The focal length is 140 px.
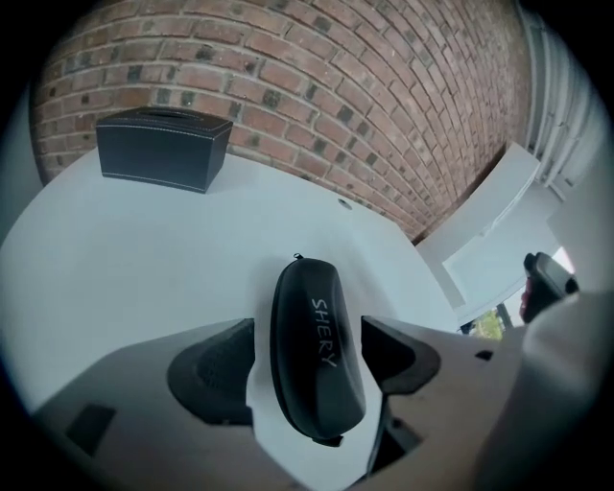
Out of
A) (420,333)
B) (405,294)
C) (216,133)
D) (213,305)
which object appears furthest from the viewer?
(405,294)

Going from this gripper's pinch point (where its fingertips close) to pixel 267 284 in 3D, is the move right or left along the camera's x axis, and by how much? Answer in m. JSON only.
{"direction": "left", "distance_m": 0.055}

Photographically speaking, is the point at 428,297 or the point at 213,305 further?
the point at 428,297

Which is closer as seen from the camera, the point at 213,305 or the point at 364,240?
the point at 213,305

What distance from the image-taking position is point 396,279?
0.32 m

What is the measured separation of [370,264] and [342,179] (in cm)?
34.1

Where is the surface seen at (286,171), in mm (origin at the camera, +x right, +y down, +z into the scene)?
(-68, -234, 418)

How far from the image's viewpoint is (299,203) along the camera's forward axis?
1.049ft

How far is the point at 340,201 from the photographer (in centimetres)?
46.8

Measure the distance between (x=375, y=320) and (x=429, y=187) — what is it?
0.90 meters

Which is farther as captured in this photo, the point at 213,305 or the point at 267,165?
the point at 267,165

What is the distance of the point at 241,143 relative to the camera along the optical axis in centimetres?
31.7

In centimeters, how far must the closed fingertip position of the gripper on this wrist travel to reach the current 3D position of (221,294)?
9.5

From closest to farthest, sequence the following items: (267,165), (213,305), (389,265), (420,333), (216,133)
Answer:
(420,333), (213,305), (216,133), (389,265), (267,165)

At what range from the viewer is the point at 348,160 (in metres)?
0.44

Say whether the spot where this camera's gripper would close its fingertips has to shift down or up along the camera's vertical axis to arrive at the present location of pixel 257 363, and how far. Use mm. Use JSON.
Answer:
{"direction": "down", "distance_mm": 50}

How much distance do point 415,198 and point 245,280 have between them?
2.942 ft

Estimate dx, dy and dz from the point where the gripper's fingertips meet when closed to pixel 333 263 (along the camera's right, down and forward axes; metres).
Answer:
(0.035, -0.024, 0.131)

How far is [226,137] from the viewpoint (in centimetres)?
20.4

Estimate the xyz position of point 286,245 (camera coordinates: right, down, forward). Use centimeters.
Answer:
(-3.3, 0.0, 21.4)

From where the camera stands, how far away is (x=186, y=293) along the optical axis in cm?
10.7

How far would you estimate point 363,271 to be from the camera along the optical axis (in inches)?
10.66

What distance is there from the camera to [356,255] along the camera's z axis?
297 mm

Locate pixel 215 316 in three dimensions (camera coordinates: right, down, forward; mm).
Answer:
(-84, 64, 110)

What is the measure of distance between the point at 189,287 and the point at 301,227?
19.6cm

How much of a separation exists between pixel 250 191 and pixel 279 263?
0.541 ft

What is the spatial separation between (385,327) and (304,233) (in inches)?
7.87
